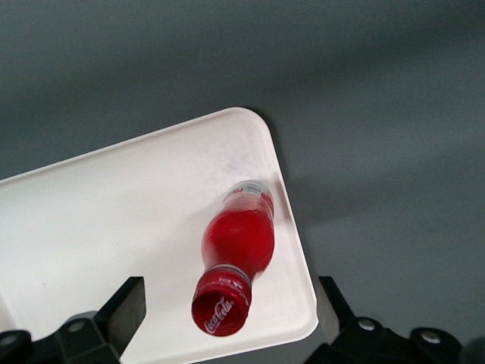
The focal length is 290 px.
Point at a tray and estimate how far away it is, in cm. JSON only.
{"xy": [92, 220], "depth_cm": 32.1}
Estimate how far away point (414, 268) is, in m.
0.313
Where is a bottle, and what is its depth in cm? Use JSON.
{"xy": [238, 240], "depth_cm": 18.2}
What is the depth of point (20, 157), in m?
0.311
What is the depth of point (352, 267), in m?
0.317
